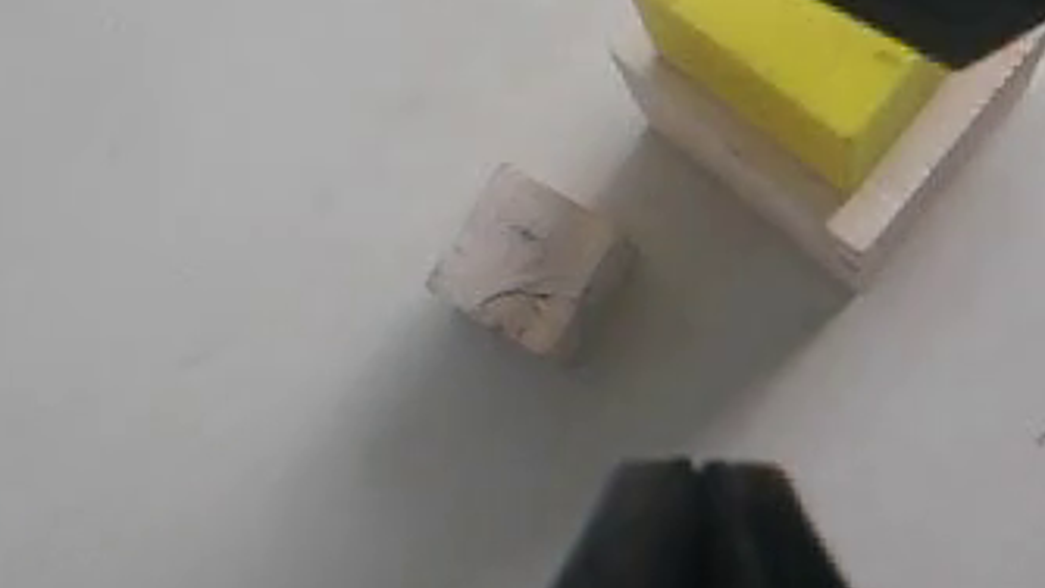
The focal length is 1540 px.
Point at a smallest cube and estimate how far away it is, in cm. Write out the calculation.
Position in the image: (536, 261)
Edges: (467, 226), (602, 305)
Size in the image = √((602 − 467)² + (305 − 226)²) = 156 px
True size ≈ 4.2 cm
Distance from the camera = focal length × true size ÷ size in the image = 1540 × 4.2 ÷ 156 = 41.5 cm
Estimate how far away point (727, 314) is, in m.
0.438
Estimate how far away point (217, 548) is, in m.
0.438
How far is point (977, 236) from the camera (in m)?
0.436
